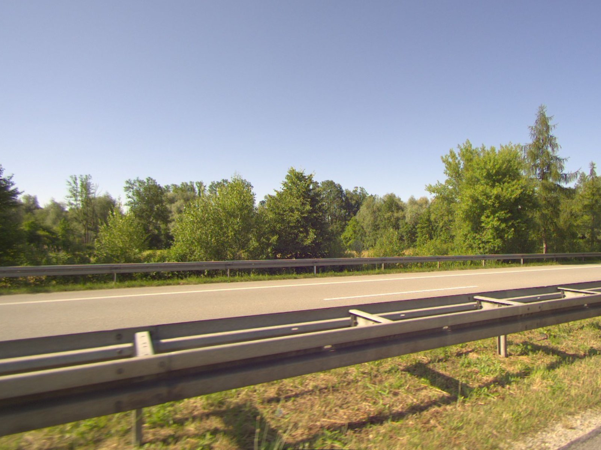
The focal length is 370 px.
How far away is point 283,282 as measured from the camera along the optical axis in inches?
514

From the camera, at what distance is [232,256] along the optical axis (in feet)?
57.5

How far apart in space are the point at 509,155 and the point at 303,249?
17090 millimetres

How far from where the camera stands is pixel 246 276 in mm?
15153

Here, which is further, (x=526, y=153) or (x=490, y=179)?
(x=526, y=153)

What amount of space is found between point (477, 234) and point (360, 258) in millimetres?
13621

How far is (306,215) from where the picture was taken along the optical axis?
18.7 meters

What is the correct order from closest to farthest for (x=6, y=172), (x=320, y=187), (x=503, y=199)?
(x=6, y=172) < (x=320, y=187) < (x=503, y=199)

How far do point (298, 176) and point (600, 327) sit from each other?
16085 millimetres

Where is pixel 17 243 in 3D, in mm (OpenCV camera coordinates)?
(-11554, 725, 15949)

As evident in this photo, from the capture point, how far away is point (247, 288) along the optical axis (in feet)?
37.2

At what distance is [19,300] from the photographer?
9.61 metres

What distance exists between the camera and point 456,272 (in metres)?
16.6

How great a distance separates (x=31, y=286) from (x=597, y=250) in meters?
37.0

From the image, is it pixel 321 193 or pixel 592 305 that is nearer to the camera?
pixel 592 305

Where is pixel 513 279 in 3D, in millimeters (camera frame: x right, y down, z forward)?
(7811, 1909, 13080)

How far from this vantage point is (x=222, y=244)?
57.6ft

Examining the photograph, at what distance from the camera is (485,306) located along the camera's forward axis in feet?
14.6

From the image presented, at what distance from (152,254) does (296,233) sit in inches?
285

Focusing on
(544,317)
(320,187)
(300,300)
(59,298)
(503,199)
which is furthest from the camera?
(503,199)

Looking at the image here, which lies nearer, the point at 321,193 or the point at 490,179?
the point at 321,193

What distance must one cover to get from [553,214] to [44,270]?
115 feet

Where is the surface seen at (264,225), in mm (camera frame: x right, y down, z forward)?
(-1706, 35, 17692)
